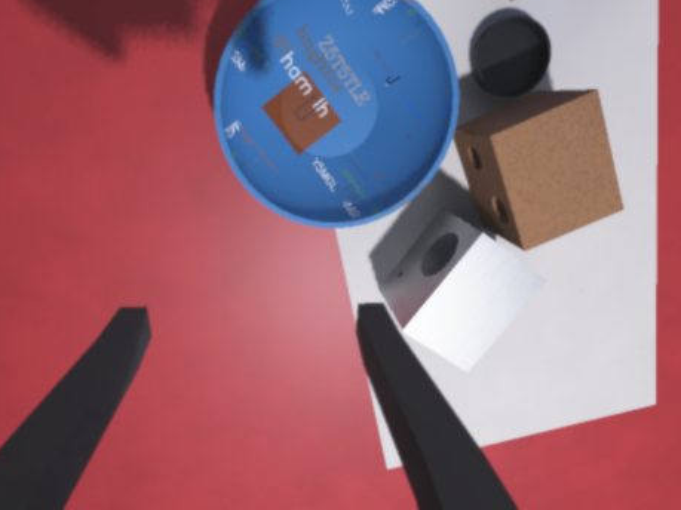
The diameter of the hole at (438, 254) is 3.8 centimetres.
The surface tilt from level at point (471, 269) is 0 deg.
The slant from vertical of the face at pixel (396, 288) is 0 deg.
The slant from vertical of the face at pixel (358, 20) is 46 deg.
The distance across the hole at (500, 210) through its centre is 2.1 centimetres.
